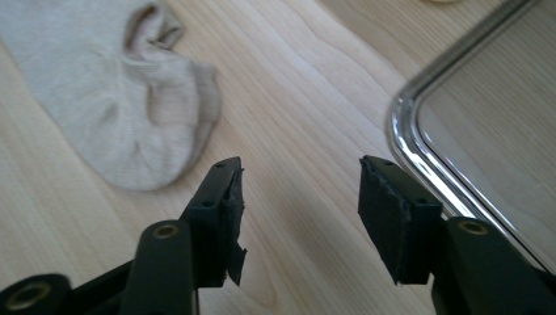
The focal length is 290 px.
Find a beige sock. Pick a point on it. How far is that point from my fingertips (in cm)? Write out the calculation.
Where the fingertips would meet: at (300, 174), depth ≈ 11.2 cm
Beige sock: at (127, 96), depth ≈ 15.8 cm
Ahead = object depth − fingertip depth = 15.8 − 11.2 = 4.6 cm
Right of the fingertips ≈ -9.2 cm
Down from the fingertips ≈ -4.0 cm
Distance = √(ahead² + right² + down²) = √(4.6² + (-9.2)² + (-4.0)²) = 11.0 cm
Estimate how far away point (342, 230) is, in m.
0.142
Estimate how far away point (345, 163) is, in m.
0.148
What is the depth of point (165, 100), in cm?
15.7
